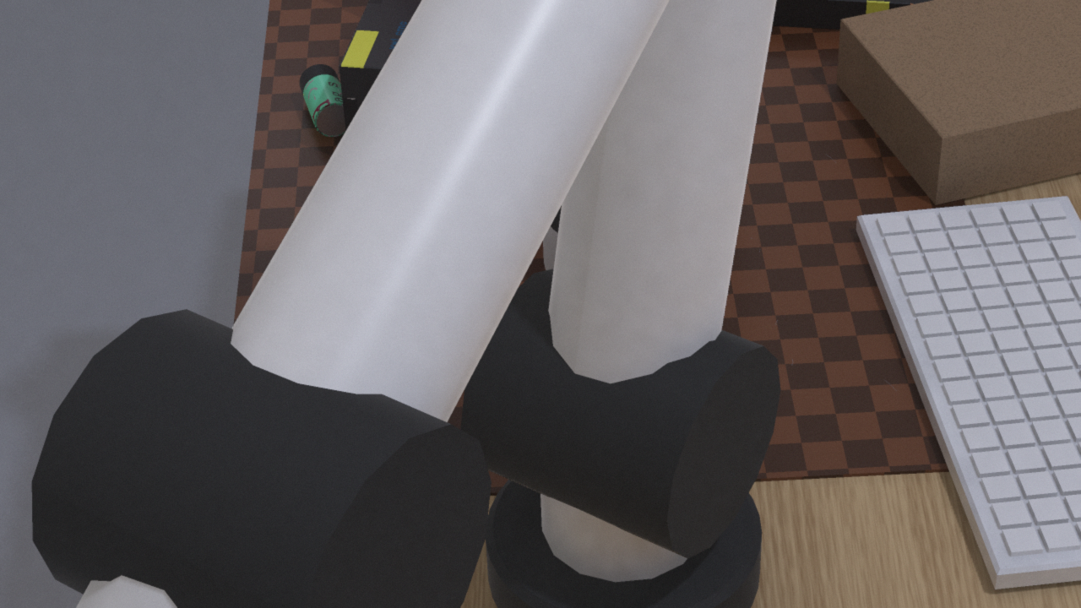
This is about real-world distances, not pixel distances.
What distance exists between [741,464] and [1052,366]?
247mm

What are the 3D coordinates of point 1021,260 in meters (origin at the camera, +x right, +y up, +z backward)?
(0.279, 0.025, -1.233)

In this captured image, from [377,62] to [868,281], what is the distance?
330 mm

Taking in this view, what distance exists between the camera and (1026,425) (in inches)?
44.19

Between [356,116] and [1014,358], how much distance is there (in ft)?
1.744

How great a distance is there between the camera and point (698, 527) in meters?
0.979

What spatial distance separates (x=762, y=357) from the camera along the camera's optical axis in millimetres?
976

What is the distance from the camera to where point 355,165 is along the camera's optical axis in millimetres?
727

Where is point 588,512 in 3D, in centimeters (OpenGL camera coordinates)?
(2.2, -9.6, -98.1)

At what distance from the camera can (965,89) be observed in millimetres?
1313

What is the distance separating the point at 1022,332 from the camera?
118.7 centimetres

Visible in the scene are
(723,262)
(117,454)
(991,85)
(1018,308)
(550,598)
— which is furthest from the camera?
(991,85)

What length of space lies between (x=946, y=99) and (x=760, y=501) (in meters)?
0.329

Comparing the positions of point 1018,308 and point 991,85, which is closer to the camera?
point 1018,308

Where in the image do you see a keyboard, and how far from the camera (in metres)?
[996,366], 1.160 metres

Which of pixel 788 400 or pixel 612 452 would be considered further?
pixel 788 400

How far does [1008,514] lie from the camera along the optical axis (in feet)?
3.513

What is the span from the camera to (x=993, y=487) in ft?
3.564
